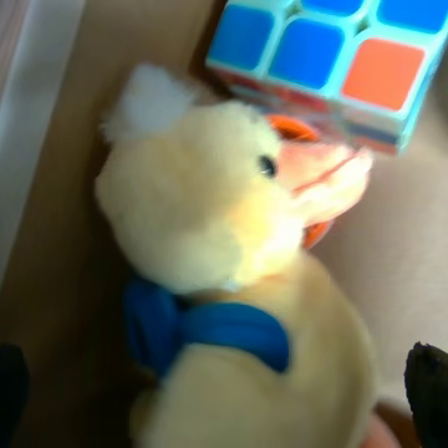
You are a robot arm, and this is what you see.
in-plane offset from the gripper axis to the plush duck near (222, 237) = right by 3 mm; up by 30 mm
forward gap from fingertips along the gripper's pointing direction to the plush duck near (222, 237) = 9 mm
